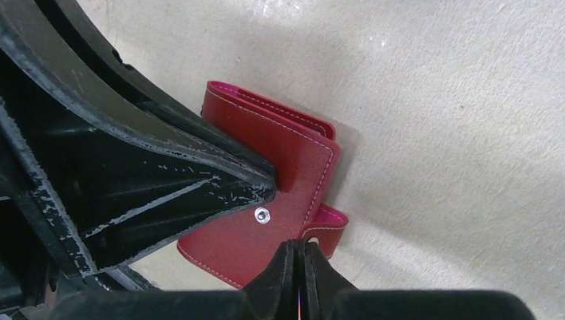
Out of the point at (294, 305) and the point at (33, 316), which is closer in?
point at (294, 305)
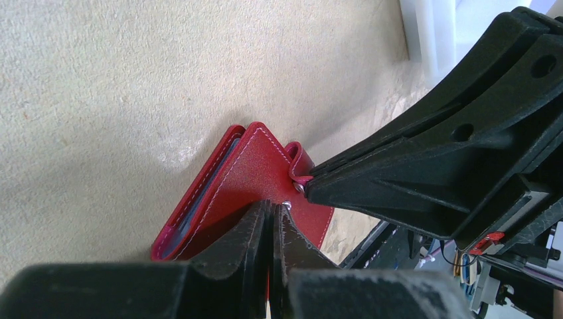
Out of the point at (70, 226) and the point at (283, 16), which is closer in?
point at (70, 226)
